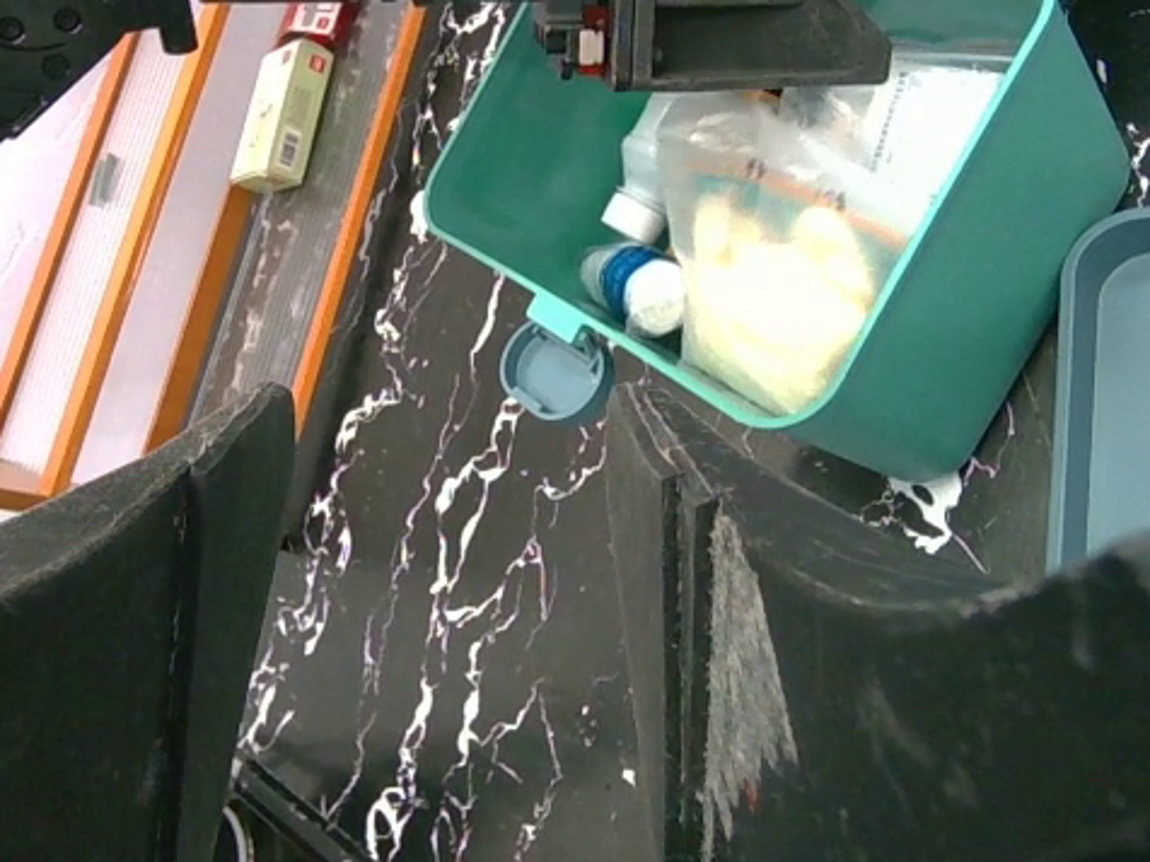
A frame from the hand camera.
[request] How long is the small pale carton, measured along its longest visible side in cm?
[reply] At its longest, the small pale carton measures roughly 11.9 centimetres.
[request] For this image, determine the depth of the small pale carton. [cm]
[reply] The estimated depth of the small pale carton from the camera is 71.8 centimetres.
